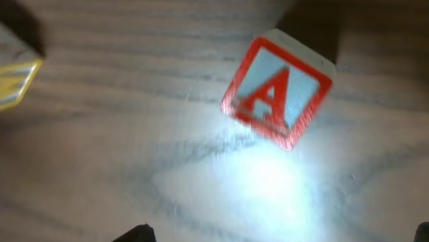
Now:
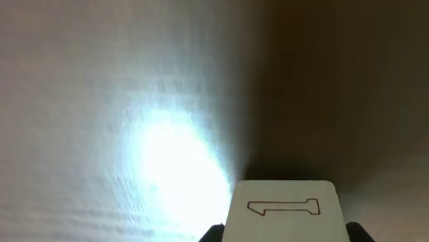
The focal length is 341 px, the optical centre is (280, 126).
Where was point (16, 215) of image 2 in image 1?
out of view
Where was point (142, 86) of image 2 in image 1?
out of view
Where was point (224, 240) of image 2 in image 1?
on the gripper
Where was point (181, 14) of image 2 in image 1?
out of view
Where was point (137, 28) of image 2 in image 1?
out of view
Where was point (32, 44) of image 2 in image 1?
out of view
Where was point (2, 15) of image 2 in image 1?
out of view
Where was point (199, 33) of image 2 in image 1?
out of view
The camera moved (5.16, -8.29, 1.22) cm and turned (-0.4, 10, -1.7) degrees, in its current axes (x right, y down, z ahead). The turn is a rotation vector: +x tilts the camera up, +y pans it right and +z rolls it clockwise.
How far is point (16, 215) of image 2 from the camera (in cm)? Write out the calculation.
In image 1: out of view, so can't triangulate
Estimated depth ≈ 11.5 cm
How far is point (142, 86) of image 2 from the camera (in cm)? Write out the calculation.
In image 1: out of view, so can't triangulate
Estimated depth ≈ 10.0 cm
